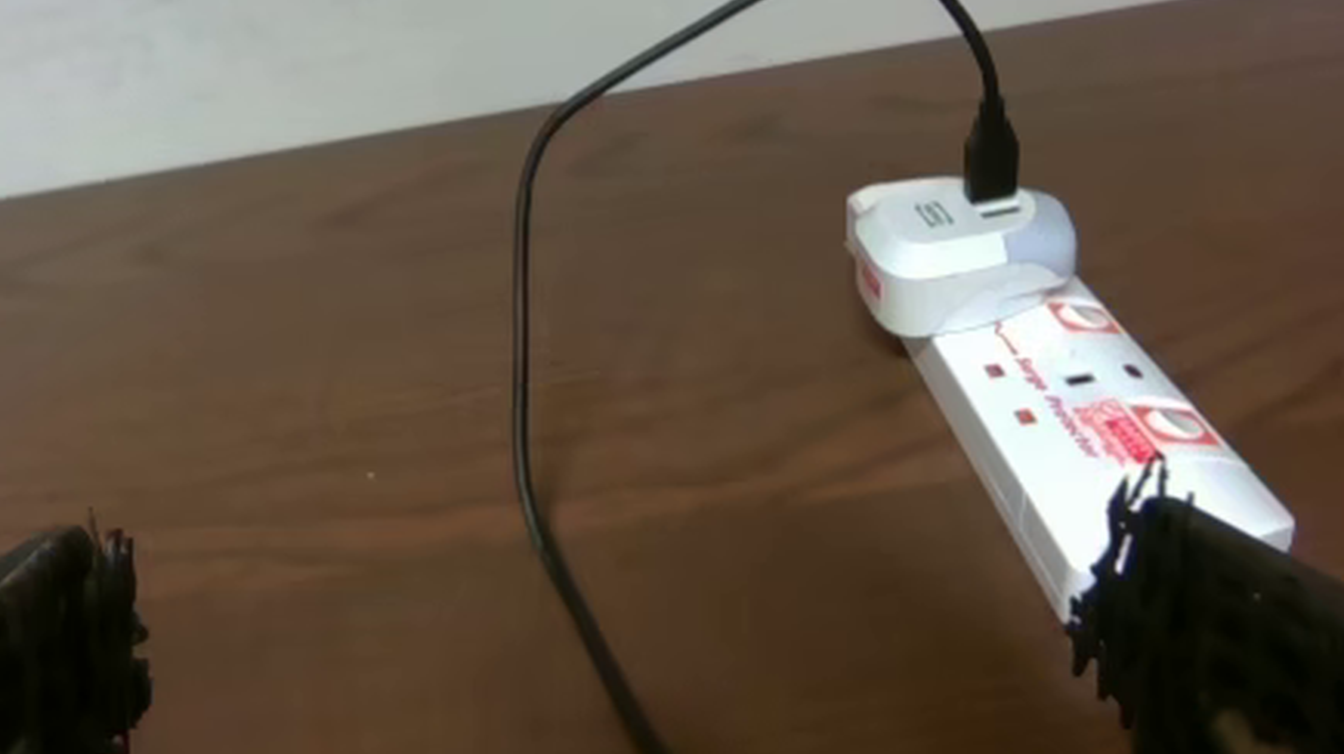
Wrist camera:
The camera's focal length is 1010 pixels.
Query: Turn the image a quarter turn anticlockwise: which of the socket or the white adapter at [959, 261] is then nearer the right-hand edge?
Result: the socket
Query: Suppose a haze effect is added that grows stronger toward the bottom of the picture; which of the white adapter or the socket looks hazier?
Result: the socket
